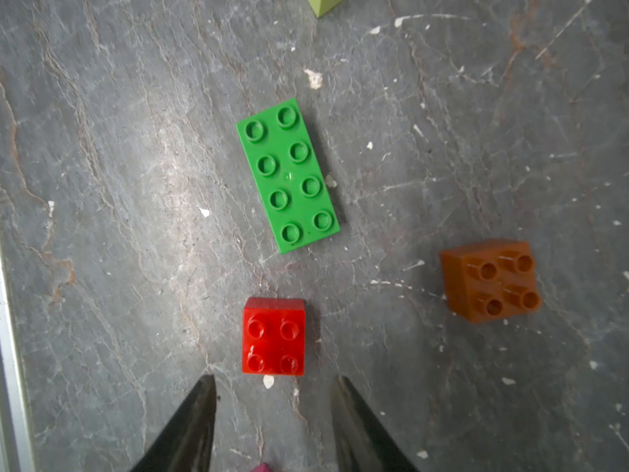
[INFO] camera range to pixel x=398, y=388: 6.3 in.
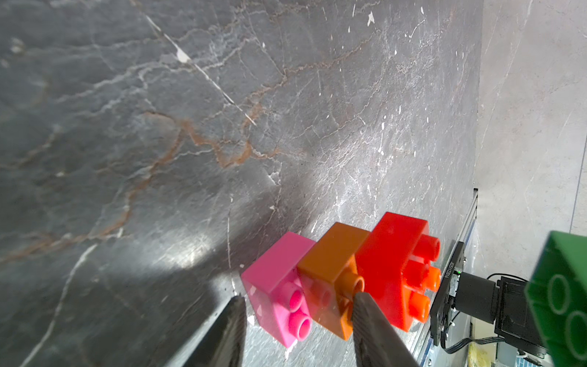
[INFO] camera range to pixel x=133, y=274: 3.0 in.
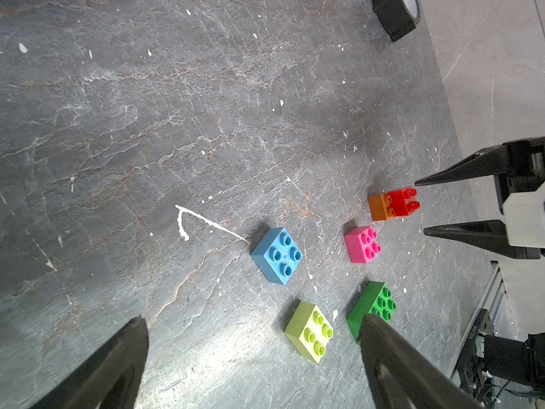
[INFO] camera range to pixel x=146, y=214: 6.2 in.
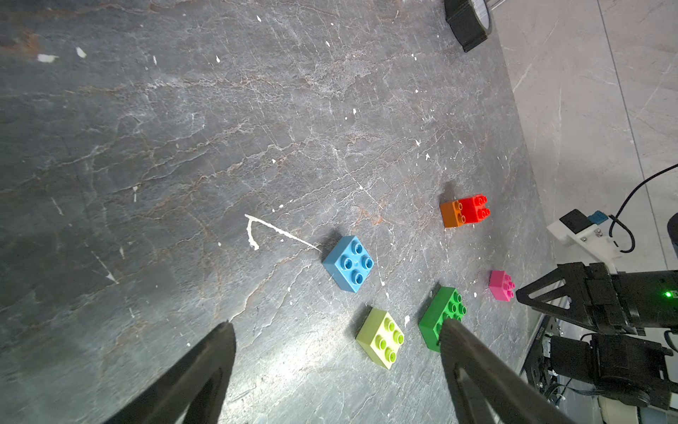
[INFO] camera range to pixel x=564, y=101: 24.0 in.
